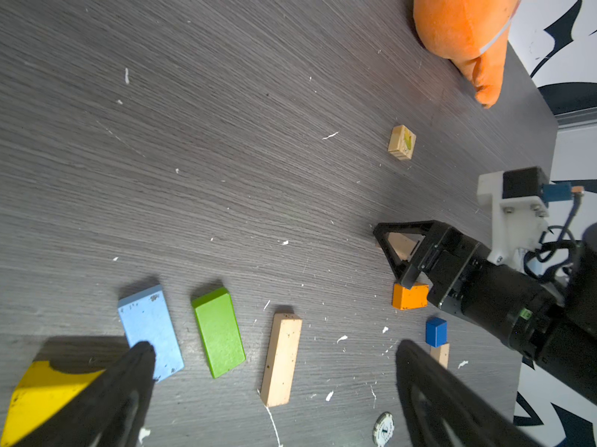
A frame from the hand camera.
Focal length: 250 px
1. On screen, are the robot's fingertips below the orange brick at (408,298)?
Yes.
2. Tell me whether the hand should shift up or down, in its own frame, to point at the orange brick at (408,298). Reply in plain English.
To aim directly at the orange brick at (408,298), the end effector must shift, in its own frame, down.
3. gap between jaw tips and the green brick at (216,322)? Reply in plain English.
The gap from the gripper tips to the green brick at (216,322) is around 0.116 m.
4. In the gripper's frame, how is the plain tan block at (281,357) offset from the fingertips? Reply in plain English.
Using the gripper's own axes, the move from the fingertips to the plain tan block at (281,357) is 0.012 m right, 0.128 m down and 0.090 m forward.
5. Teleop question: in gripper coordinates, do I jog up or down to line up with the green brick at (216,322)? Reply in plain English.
For pointing at the green brick at (216,322), the required vertical shift in the gripper's own frame is down.
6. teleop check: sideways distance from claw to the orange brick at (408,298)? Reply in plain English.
Measured sideways from the fingers, the position of the orange brick at (408,298) is 0.181 m right.
